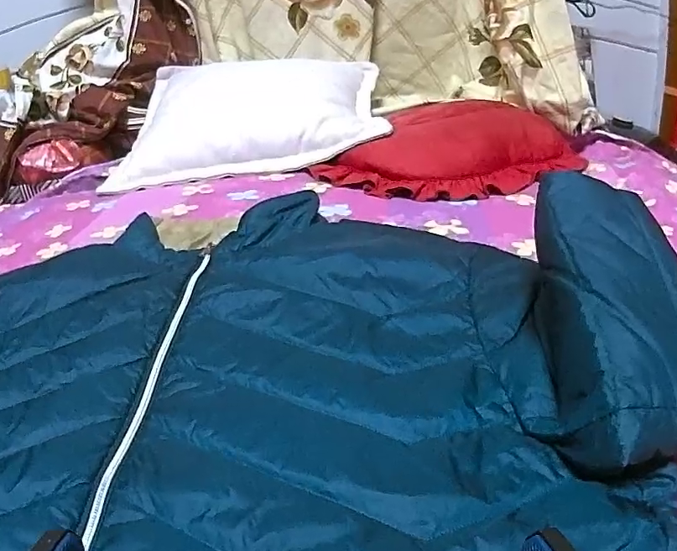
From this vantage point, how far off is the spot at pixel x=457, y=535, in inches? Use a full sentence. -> Relative to the camera, the spot at pixel x=457, y=535 sits at a depth of 7.6 in.
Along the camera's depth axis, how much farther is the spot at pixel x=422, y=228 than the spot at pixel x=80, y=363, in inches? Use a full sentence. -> The difference in camera distance, the spot at pixel x=422, y=228 minus the spot at pixel x=80, y=363, is 9.0 in.
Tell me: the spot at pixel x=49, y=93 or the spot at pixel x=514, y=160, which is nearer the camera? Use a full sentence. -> Between the spot at pixel x=49, y=93 and the spot at pixel x=514, y=160, the one more in the foreground is the spot at pixel x=514, y=160.
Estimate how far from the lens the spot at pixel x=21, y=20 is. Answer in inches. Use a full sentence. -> Looking through the camera, the spot at pixel x=21, y=20 is about 39.4 in away.
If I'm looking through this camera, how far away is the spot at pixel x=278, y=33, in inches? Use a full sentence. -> From the viewpoint of this photo, the spot at pixel x=278, y=33 is 37.2 in away.
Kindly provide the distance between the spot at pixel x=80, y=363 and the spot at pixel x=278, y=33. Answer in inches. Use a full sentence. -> A straight line from the spot at pixel x=80, y=363 to the spot at pixel x=278, y=33 would be 32.8 in long.
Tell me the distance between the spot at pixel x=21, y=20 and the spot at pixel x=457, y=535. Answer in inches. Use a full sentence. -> The direct distance between the spot at pixel x=21, y=20 and the spot at pixel x=457, y=535 works out to 54.4 in.
